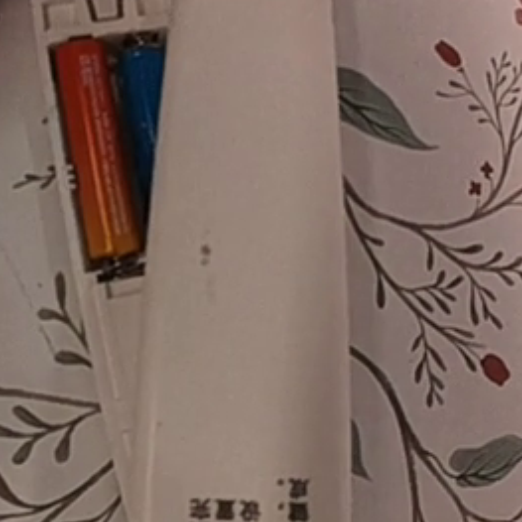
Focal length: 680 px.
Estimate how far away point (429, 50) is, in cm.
16.6
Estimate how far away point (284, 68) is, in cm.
10.5
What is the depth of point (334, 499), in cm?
8.2
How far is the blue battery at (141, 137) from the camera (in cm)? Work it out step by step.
True size ≈ 3.2 cm
Endpoints: (141, 46), (141, 213)
Apparent size = 213 - 46 = 167 px
Distance from the camera = focal length · true size / apparent size = 680 · 3.2 / 167 = 13.0 cm
